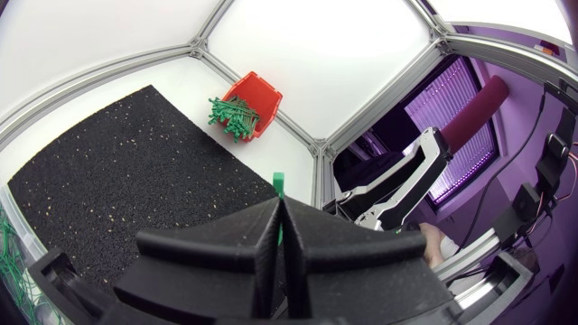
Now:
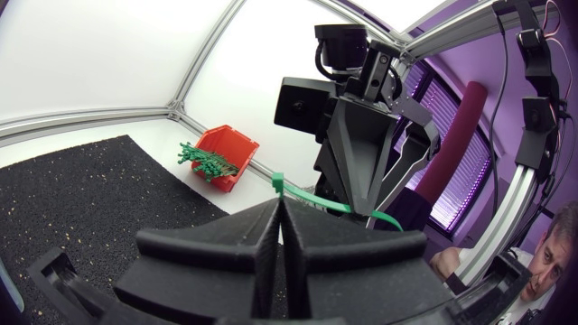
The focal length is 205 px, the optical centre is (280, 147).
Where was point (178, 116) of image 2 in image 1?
[200, 54]
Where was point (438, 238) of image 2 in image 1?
[425, 208]
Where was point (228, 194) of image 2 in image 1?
[249, 145]
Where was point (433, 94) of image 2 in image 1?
[457, 70]
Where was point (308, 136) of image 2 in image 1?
[329, 90]
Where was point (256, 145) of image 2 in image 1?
[280, 96]
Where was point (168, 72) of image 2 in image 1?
[194, 12]
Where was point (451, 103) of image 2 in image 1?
[470, 83]
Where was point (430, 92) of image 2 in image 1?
[454, 67]
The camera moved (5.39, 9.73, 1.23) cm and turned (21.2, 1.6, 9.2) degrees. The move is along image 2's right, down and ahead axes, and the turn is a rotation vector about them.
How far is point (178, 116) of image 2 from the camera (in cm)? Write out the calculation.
In image 1: (200, 54)
Lens distortion: too large to triangulate
Estimated depth: about 79.2 cm
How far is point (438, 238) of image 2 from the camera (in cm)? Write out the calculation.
In image 1: (425, 208)
Lens distortion: too large to triangulate
Estimated depth: about 248.9 cm
